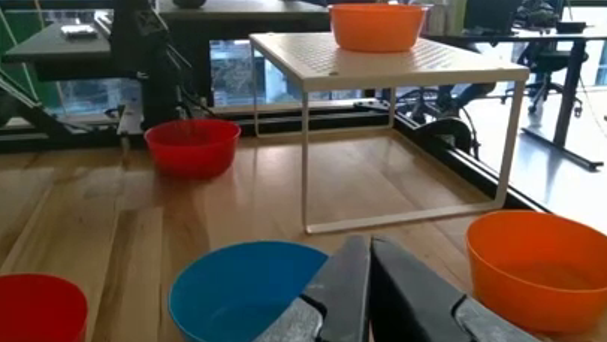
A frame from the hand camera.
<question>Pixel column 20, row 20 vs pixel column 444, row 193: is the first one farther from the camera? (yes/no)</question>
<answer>yes</answer>
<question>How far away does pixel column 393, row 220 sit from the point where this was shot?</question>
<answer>1.6 feet</answer>
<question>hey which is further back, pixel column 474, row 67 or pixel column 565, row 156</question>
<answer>pixel column 565, row 156</answer>
